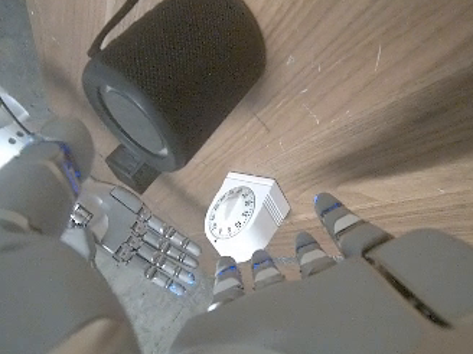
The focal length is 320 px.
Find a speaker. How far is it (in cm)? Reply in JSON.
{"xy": [175, 72], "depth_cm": 19.2}
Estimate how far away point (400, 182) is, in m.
0.25
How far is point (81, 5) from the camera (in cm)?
33.3
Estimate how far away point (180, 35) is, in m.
0.20
